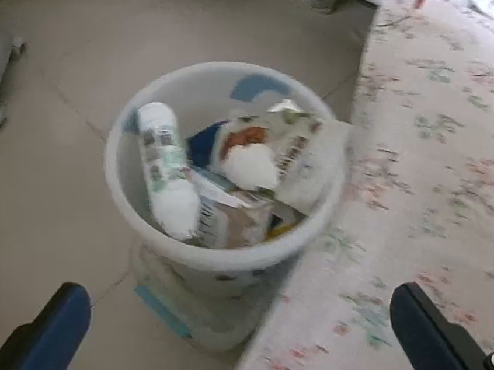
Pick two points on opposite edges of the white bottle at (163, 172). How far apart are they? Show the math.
True size ≈ 3.4 cm
Opposite edges: (144, 176), (188, 167)
Size in the image = √((188 - 144)² + (176 - 167)²) = 45 px
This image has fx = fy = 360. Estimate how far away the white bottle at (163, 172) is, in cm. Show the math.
Depth = focal length · true size / size in the image = 360 · 3.4 / 45 = 27.2 cm
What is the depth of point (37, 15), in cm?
94.9
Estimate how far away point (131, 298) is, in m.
0.50
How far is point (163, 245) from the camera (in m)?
0.23
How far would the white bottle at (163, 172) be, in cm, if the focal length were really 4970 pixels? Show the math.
Depth = focal length · true size / size in the image = 4970 · 3.4 / 45 = 375.5 cm
